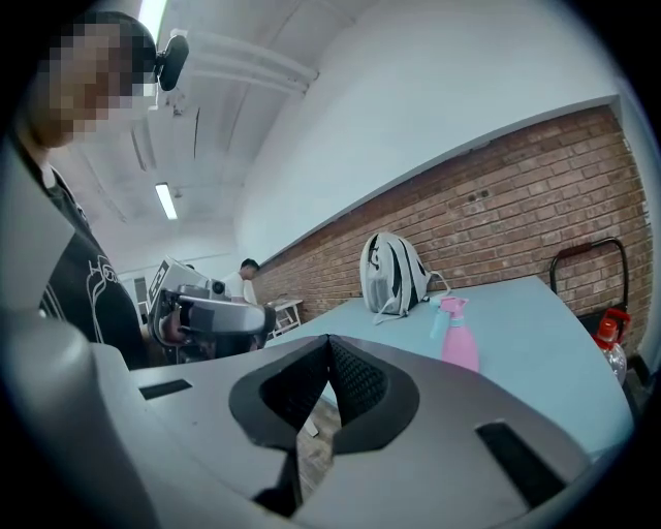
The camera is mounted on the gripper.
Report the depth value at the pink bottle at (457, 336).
0.23 meters
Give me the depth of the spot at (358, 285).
1.26 meters
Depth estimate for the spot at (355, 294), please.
1.30 meters
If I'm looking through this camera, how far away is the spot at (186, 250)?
2.96 meters
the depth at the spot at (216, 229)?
3.50 meters
